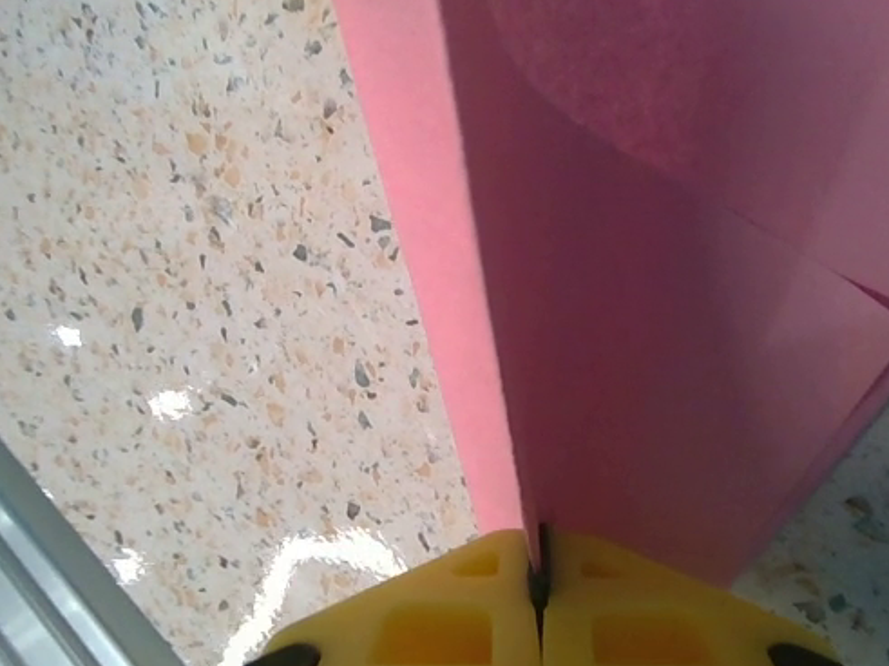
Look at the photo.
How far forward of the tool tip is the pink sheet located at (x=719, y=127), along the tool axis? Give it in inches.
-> 0.7 in
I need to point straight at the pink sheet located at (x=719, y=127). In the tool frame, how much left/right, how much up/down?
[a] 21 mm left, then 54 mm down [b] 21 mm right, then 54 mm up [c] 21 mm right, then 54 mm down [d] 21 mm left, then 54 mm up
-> [b]
